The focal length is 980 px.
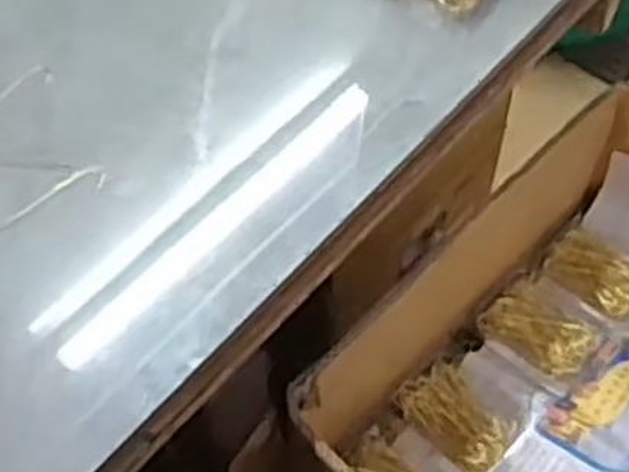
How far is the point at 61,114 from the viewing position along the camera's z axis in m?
0.529

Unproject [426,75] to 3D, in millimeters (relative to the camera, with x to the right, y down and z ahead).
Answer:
(63, -89, 546)

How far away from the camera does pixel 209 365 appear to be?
0.447m

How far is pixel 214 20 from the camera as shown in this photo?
572 mm

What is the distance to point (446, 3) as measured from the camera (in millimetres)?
577

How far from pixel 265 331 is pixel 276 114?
128mm

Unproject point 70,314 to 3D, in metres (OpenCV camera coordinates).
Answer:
(-0.112, 0.036, 0.451)

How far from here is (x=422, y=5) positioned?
0.583 meters

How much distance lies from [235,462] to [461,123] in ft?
0.722

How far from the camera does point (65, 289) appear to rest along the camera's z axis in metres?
0.461

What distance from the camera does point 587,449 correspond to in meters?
0.610

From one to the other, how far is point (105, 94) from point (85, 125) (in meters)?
0.024

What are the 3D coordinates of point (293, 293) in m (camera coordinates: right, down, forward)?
(-0.010, 0.028, 0.477)

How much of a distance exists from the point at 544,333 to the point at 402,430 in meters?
0.116

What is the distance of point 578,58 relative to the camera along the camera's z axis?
1.582m

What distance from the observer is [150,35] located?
0.564 metres
